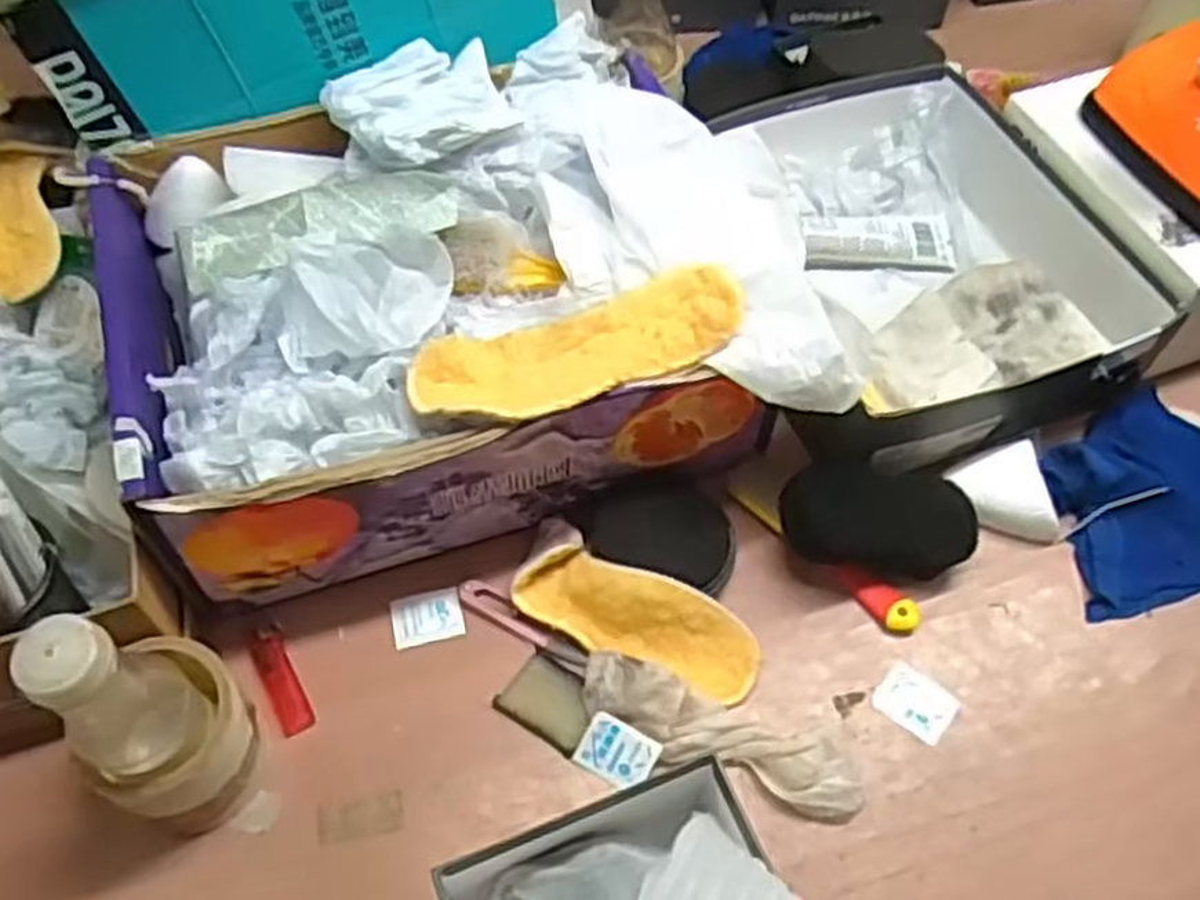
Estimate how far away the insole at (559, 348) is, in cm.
61.0
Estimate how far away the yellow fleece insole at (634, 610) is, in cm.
65.7
